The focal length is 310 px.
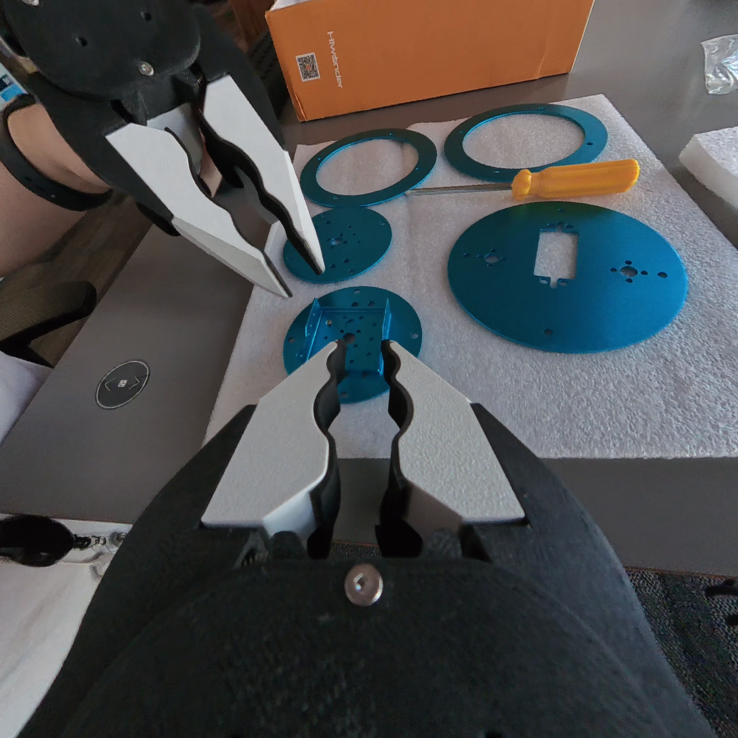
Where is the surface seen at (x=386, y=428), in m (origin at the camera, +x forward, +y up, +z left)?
(0.148, -0.028, -0.008)

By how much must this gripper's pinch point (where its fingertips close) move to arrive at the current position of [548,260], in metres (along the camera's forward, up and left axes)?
(0.030, 0.051, -0.108)

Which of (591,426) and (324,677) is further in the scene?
(591,426)

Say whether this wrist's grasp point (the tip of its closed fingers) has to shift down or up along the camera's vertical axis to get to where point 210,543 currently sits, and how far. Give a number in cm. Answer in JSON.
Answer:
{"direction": "down", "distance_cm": 4.7}

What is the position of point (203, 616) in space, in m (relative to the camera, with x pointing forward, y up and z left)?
(0.047, -0.037, 0.025)

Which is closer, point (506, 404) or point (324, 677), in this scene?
point (324, 677)

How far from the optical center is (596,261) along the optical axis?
0.576 feet

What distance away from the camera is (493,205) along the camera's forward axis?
8.61 inches

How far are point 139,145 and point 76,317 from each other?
410 millimetres

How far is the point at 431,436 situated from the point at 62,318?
1.808 feet

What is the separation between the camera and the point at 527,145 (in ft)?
0.813

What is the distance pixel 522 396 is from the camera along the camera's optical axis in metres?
0.145

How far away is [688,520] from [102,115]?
288mm

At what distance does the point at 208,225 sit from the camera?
15.2 cm

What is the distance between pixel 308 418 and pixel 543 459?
0.103m

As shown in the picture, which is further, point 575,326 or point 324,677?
point 575,326

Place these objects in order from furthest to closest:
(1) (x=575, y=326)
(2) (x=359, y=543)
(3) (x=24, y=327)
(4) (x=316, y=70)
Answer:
(3) (x=24, y=327)
(4) (x=316, y=70)
(1) (x=575, y=326)
(2) (x=359, y=543)

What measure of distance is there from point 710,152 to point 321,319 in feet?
0.862

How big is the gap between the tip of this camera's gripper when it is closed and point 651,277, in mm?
156

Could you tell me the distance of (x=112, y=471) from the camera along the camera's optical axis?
16.4 cm

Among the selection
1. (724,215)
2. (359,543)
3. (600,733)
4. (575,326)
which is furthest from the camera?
(724,215)

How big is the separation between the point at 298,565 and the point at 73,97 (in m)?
0.205

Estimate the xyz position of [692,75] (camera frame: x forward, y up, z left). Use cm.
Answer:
(26.4, 25.0, -27.5)

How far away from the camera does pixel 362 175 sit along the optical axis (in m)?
0.266

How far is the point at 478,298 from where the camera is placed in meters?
0.176

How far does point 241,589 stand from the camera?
50 millimetres

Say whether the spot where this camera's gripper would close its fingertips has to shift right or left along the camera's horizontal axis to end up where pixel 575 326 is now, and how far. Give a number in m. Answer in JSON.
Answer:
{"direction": "right", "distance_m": 0.106}
